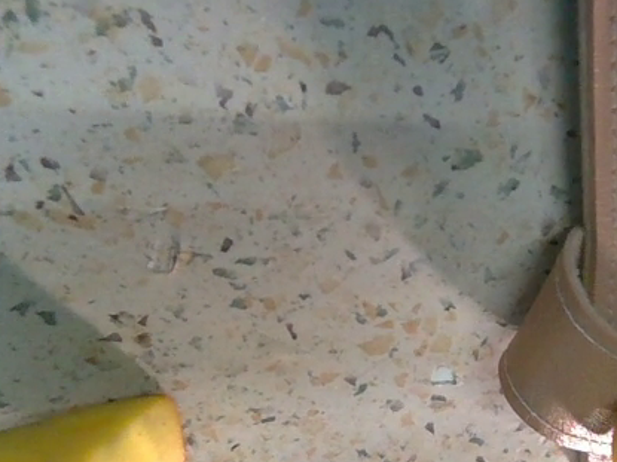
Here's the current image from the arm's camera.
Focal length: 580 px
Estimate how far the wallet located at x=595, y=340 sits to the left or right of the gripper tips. right by 3.0 centimetres
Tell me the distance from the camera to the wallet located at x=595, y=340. 8.5 centimetres
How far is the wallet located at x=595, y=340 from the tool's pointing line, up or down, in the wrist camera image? up by 1.7 centimetres
